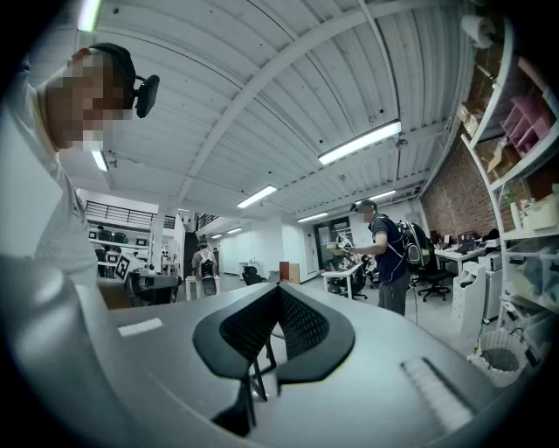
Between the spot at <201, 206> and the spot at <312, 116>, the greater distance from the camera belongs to the spot at <201, 206>.
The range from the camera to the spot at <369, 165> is 2.5 m.
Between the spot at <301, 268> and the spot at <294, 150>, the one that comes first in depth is the spot at <294, 150>.
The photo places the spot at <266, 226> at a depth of 5.3 m.
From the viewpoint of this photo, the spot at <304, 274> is 5.0 m away.
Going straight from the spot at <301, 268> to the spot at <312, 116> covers 4.9 m.
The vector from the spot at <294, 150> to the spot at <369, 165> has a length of 1.8 m.
